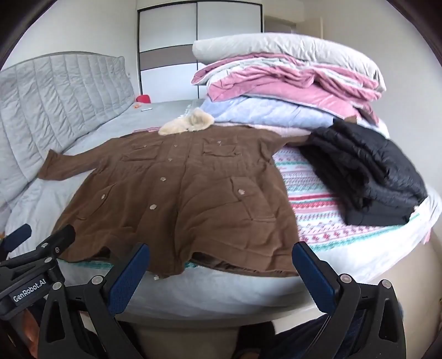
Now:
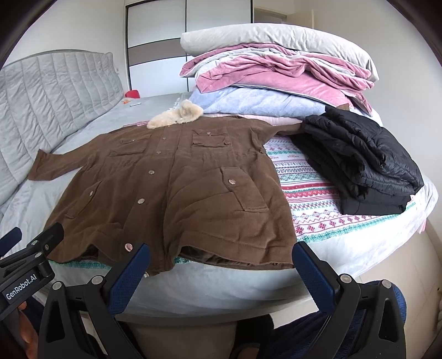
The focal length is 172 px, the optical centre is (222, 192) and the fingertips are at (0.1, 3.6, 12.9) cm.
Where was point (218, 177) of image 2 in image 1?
[229, 186]
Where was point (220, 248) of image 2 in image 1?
[228, 255]
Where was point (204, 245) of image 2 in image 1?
[214, 252]
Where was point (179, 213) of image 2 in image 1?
[191, 220]
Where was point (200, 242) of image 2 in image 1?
[210, 249]
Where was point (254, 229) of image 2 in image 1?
[261, 238]
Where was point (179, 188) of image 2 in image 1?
[191, 196]
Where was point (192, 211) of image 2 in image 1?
[203, 219]
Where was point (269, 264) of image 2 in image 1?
[274, 272]
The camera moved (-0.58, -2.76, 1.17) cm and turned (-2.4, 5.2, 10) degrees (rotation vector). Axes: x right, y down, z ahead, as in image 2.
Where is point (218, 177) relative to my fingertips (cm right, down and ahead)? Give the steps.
Same point in image 1: (229, 186)
Lens distortion: small
Corrected for the turn = (229, 186) rotated by (2.4, -5.2, -10) degrees = (212, 179)
Parallax in x = 212 - 218 = -6 px, too small to triangulate
Depth ~ 36.0 cm
Right of the camera = (x - centre x) * depth / focal length = (218 - 222) * 36.0 / 172 = -0.8 cm
Down from the camera = (y - centre y) * depth / focal length = (177 - 192) * 36.0 / 172 = -3.1 cm
From the fingertips = (right, down, depth) - fingertips = (-0.8, -3.1, 36.0) - (0.1, 3.6, 12.9) = (-0.9, -6.7, 23.1) cm
Is that point where the fingertips would close? no
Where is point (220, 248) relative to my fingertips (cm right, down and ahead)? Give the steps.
Same point in image 1: (228, 255)
Lens distortion: too large to triangulate
Depth ~ 21.9 cm
Right of the camera ~ -0.3 cm
Down from the camera ~ 7.5 cm
From the fingertips = (right, down, depth) - fingertips = (-0.3, 7.5, 21.9) - (0.1, 3.6, 12.9) = (-0.4, 3.9, 9.0) cm
Is that point where the fingertips would close? no
